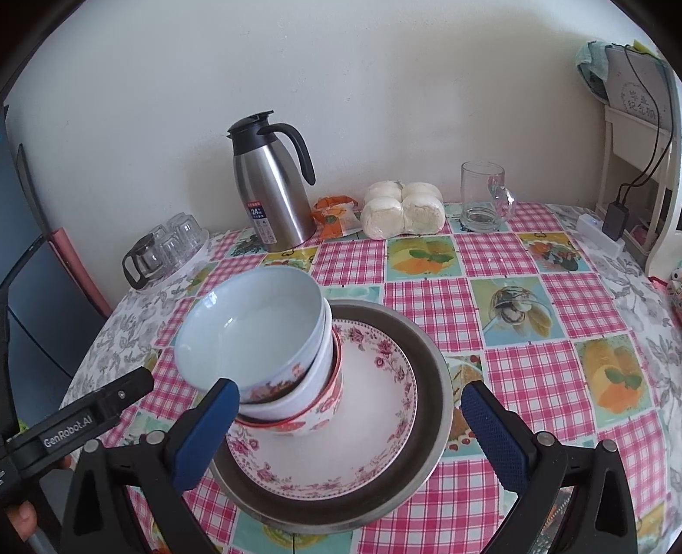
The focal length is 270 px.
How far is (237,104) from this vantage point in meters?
0.501

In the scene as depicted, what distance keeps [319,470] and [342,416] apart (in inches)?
2.21

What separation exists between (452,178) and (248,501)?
655 millimetres

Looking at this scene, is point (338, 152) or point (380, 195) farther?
point (338, 152)

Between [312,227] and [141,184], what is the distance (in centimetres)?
64.1

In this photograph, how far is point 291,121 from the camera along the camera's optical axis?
1.707 ft

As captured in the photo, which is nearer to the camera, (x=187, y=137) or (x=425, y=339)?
(x=425, y=339)

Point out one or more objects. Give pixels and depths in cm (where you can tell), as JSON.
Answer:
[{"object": "glass mug", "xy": [484, 198]}, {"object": "orange packet", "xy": [336, 218], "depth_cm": 49.9}, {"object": "pale blue-white bowl", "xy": [252, 331], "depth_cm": 19.4}, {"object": "red-patterned bowl", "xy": [326, 413], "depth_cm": 18.7}, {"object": "steel thermos jug", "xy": [273, 196], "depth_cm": 47.0}, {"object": "metal plate", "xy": [434, 387], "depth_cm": 18.8}]

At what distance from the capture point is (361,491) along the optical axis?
14.0cm

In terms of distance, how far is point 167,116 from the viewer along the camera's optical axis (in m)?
0.522

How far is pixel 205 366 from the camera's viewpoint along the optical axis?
16.6 centimetres

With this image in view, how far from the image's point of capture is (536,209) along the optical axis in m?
0.455

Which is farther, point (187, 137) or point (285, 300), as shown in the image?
point (187, 137)

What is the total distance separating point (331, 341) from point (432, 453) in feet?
0.359

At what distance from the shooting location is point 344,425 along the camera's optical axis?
20.9 cm

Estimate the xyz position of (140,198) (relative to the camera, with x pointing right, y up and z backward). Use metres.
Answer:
(-0.677, 0.285, -0.690)

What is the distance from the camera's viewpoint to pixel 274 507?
0.139 m

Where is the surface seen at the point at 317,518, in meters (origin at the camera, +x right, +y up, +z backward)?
(-0.018, -0.166, -0.128)
